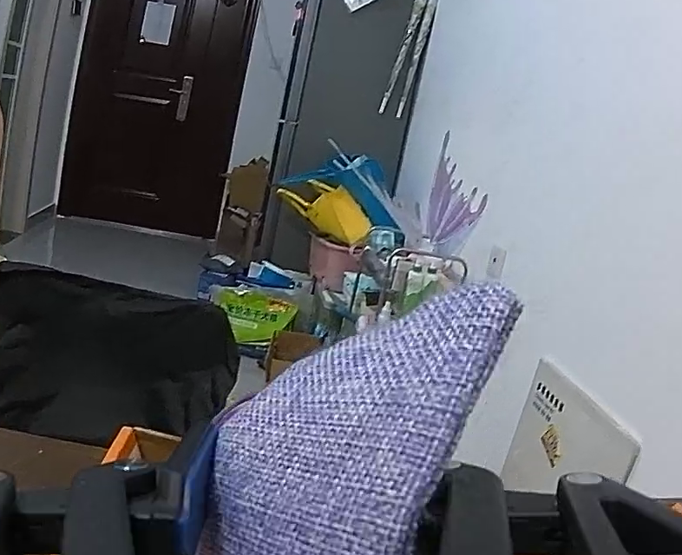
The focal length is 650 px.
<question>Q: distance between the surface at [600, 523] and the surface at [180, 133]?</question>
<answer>4.5 m</answer>
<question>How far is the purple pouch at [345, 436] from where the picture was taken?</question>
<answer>0.1 m</answer>
